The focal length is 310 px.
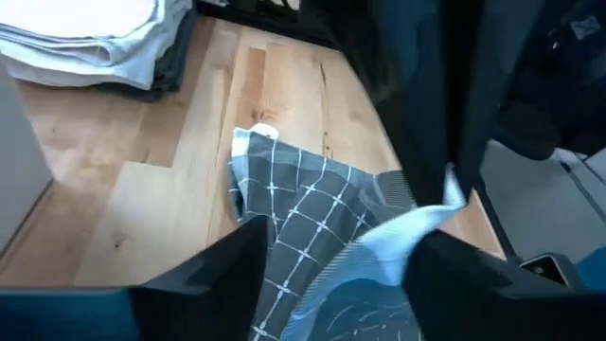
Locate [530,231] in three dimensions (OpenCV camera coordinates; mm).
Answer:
(1096, 282, 1475)

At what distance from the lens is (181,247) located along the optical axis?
0.878 ft

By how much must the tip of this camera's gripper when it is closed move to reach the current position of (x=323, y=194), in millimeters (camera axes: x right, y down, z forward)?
(9, 4, 222)

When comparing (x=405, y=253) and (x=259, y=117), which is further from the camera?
(x=259, y=117)

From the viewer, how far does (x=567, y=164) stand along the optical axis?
2.034 meters

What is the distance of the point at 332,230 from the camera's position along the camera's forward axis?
31.0 centimetres

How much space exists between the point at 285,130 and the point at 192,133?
0.114 m

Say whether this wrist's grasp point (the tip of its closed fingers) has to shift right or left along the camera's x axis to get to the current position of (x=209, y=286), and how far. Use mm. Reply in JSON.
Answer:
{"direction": "left", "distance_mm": 28}

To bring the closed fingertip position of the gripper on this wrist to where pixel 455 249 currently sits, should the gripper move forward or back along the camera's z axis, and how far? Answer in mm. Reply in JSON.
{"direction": "back", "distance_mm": 34}

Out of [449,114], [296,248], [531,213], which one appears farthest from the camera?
[531,213]

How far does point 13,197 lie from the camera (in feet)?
0.741

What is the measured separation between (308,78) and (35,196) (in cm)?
36.5

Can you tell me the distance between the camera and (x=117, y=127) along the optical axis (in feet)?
1.057

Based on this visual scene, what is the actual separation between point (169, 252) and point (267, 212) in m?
0.096

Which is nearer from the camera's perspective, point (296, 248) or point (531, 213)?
point (296, 248)

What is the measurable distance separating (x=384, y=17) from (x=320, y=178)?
0.274m

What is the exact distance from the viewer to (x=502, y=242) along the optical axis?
1.279 ft

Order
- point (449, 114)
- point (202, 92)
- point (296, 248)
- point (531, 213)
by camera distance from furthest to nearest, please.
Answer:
point (531, 213), point (202, 92), point (296, 248), point (449, 114)

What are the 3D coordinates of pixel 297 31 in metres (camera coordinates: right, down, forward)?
(-0.013, -0.252, 0.543)

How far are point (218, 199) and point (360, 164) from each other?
18.7cm

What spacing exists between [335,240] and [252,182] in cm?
10.4

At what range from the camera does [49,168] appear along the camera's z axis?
0.274 meters

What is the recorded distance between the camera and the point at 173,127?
0.345 metres

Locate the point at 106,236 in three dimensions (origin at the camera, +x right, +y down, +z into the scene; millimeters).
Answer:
(-167, 53, 255)

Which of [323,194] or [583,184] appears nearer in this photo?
[323,194]

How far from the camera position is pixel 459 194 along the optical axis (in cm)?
8.3

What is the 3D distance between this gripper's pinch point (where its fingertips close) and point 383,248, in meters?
0.023
